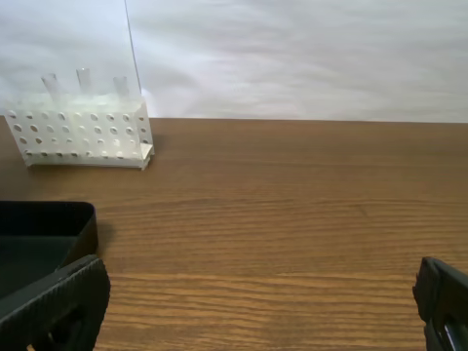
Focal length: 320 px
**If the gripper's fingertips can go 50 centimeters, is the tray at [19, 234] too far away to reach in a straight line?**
No.

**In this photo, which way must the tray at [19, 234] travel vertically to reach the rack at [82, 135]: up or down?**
up

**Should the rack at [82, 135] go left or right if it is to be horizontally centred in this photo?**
right

